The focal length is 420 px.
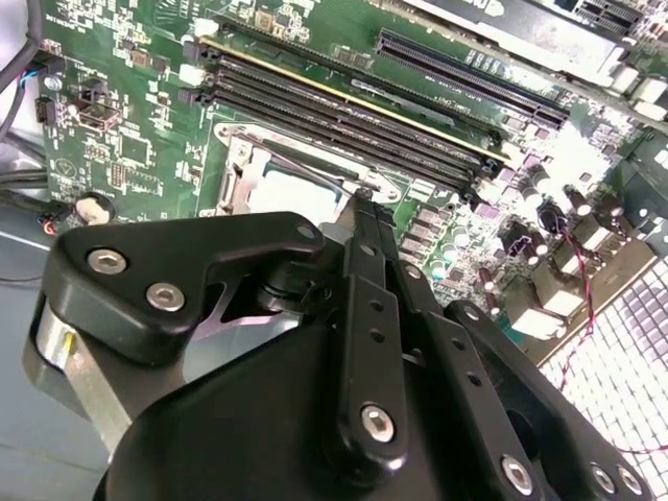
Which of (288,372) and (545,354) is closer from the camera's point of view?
(288,372)

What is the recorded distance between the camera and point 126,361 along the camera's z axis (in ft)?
0.230

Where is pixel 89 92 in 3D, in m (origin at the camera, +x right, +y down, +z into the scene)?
(-0.118, -0.076, 0.200)

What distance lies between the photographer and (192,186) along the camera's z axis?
23.4cm

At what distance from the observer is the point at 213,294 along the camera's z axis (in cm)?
9.5

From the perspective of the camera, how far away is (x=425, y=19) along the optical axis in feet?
0.361

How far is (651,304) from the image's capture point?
0.256 metres

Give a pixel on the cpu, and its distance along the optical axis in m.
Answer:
(288, 193), 0.221 m

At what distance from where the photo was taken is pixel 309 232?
0.113m

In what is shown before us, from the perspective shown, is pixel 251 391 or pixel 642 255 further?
pixel 642 255

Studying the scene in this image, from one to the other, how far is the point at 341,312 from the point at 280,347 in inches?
0.64

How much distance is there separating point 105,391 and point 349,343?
41 millimetres

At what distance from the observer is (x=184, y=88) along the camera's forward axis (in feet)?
0.603

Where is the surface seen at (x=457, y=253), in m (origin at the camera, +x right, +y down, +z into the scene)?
(0.071, 0.003, 0.234)

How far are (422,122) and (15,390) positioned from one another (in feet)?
0.753

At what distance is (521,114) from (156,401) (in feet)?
0.604

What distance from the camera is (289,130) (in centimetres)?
20.7
